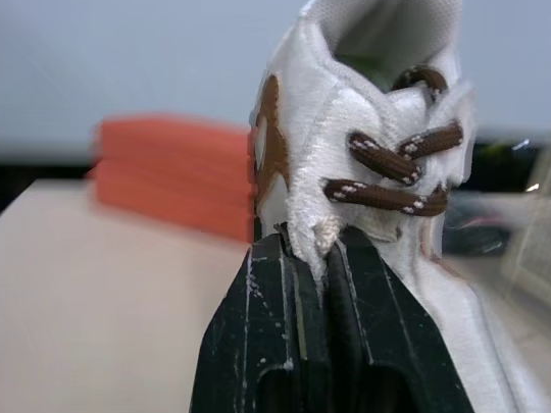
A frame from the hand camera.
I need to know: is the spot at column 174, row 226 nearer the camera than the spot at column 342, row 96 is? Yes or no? No
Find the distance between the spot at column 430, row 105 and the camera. 4.0 in
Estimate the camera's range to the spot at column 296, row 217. 3.4 in
